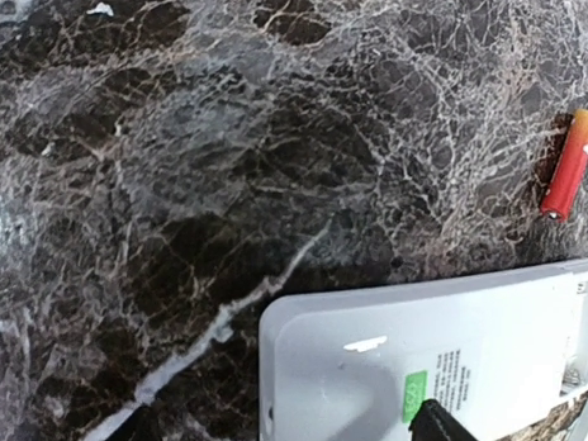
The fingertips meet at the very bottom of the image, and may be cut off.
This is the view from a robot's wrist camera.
up or down, end-effector frame, gripper line to the red battery, how far

40 mm up.

how far in front of the tool tip is the red battery, along the approach

56 mm.

How far must the arm move sideways so the gripper is aligned with the red battery?

96 mm to the right.

